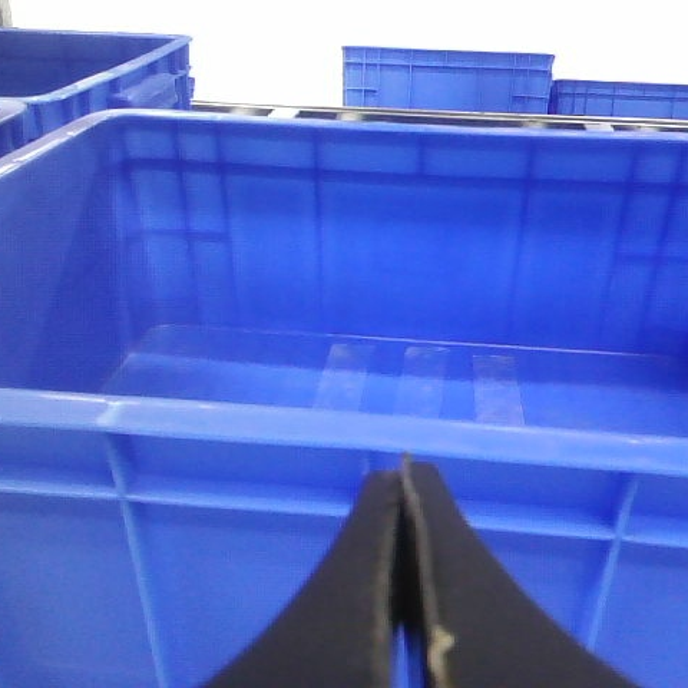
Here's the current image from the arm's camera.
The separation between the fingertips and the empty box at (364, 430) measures seven centimetres.
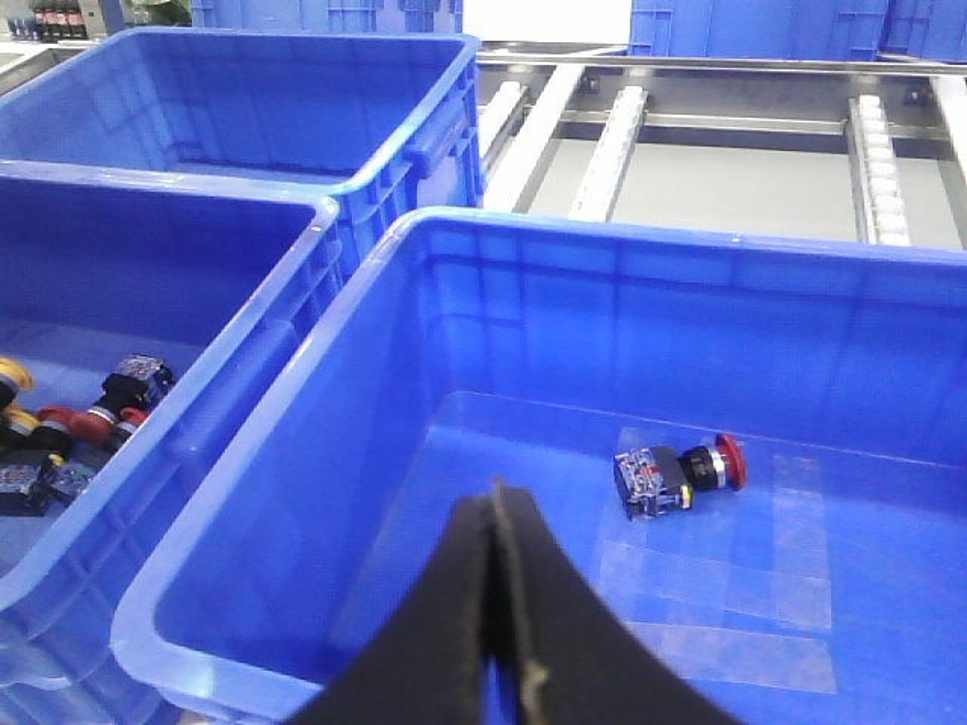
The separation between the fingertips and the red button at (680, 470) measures thirty-eight centimetres.
